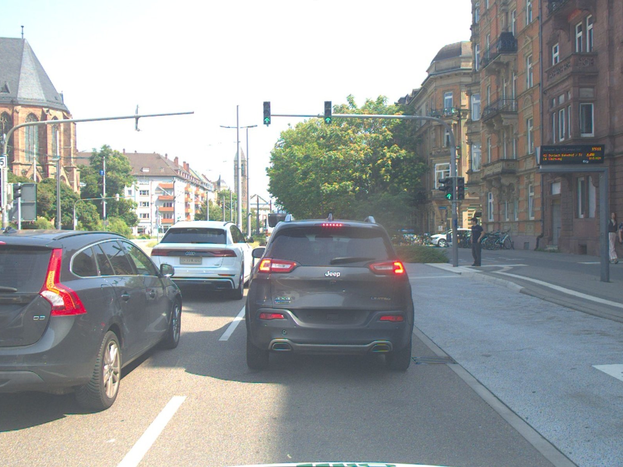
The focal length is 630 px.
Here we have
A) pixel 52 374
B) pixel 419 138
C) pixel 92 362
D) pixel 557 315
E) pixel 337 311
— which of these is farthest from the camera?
pixel 419 138

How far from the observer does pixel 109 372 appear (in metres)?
5.17

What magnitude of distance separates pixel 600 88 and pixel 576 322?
21322 mm

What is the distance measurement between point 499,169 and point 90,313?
123 feet

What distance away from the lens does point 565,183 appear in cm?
3162

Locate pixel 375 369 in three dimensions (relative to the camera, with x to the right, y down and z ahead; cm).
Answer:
(66, 132, 642)

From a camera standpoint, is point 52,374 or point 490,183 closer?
point 52,374

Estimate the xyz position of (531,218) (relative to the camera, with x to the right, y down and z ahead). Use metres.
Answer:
(12.80, -0.80, 36.59)

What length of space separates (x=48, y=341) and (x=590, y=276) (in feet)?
53.0

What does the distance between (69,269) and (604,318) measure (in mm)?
8306

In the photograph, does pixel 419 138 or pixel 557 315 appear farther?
pixel 419 138

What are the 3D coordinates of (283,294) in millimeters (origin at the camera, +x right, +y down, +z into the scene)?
(-285, 587, 6314)

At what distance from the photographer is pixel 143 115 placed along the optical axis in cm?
2339

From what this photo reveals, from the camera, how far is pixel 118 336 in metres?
5.75

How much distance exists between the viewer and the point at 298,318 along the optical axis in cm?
628

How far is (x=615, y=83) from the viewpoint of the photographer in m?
27.1

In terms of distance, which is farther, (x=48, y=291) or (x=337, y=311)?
(x=337, y=311)

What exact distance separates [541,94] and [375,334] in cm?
3255

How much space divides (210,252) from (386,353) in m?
6.82

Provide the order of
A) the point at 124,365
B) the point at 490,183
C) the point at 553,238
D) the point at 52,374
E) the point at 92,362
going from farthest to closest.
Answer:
the point at 490,183, the point at 553,238, the point at 124,365, the point at 92,362, the point at 52,374

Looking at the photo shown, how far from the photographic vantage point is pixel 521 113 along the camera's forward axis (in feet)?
125

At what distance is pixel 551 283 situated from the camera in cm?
1490

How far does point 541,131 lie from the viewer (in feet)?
116
